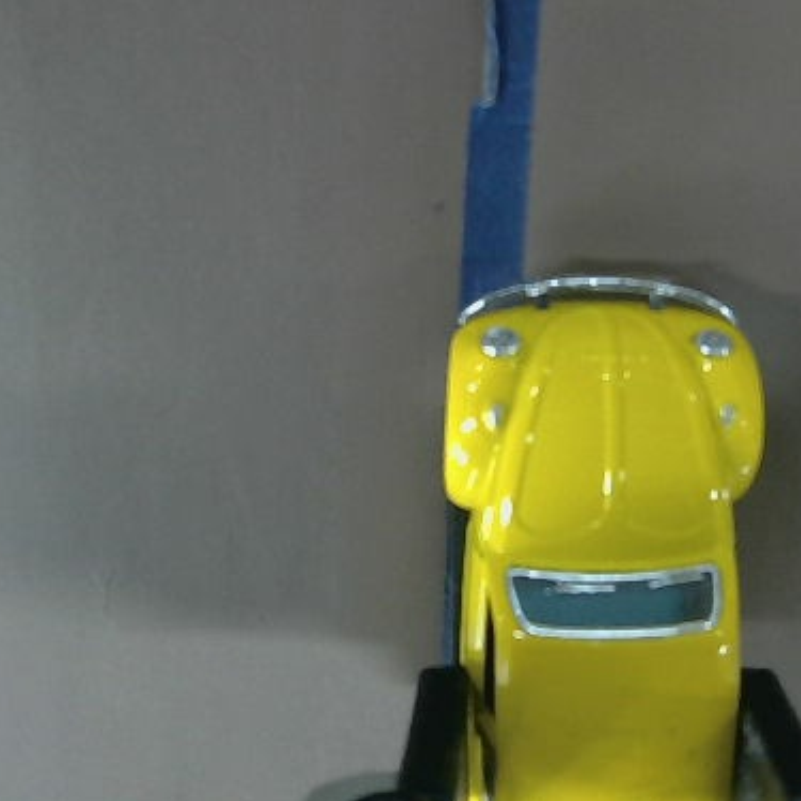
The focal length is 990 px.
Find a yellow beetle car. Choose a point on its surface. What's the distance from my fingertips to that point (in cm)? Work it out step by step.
Where the fingertips would meet: pixel (595, 727), depth ≈ 16.0 cm
Yellow beetle car: pixel (605, 584), depth ≈ 13.4 cm
Forward = object depth - fingertip depth = 13.4 - 16.0 = -2.6 cm
Right of the fingertips ≈ -0.1 cm
Down from the fingertips ≈ -2.9 cm
Distance = √(forward² + right² + down²) = √((-2.6)² + (-0.1)² + (-2.9)²) = 3.9 cm
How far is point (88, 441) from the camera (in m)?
0.163
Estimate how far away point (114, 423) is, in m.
0.163
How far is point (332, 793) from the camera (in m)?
0.172
